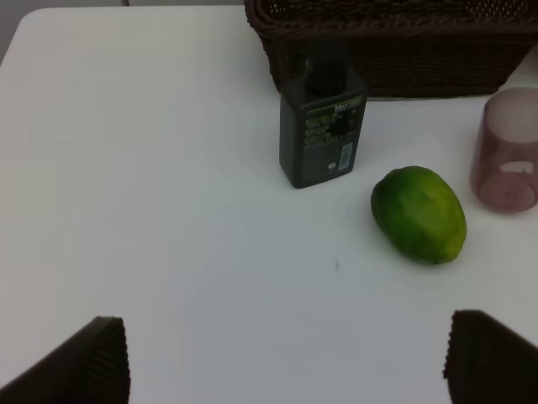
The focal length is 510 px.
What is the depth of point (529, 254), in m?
0.36
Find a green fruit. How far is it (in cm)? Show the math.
Location: (419, 215)
Endpoints: (388, 173), (455, 258)
Size in the image = √((455 − 388)² + (258 − 173)²) = 108 px
Real size ≈ 7.2 cm
Depth = focal length × real size ÷ size in the image = 510 × 7.2 ÷ 108 = 34.0 cm
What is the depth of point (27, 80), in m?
0.50
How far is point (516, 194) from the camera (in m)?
0.36
